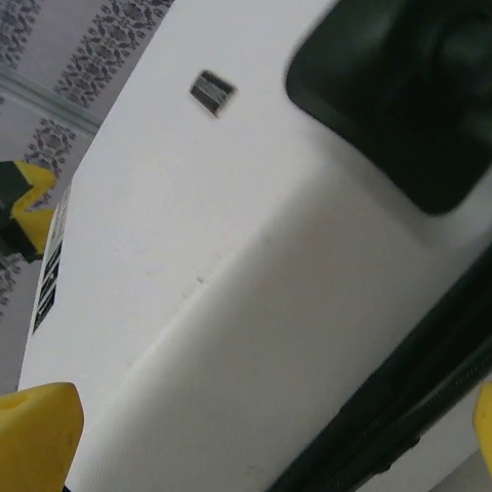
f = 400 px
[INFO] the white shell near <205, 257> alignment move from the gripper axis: Left: 24 millimeters and up: 12 millimeters
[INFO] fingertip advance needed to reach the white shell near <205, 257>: 51 millimeters
